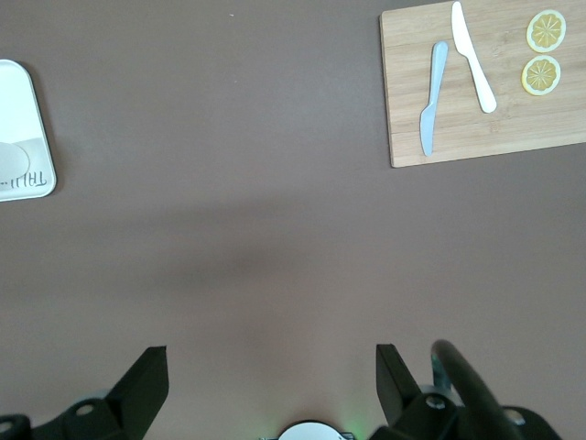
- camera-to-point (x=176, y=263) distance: 63 centimeters
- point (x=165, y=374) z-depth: 15 centimeters
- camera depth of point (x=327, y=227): 62 centimeters
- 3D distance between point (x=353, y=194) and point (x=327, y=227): 7 centimeters
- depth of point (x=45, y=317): 66 centimeters
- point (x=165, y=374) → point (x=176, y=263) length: 51 centimeters
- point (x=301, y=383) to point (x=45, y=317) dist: 50 centimeters
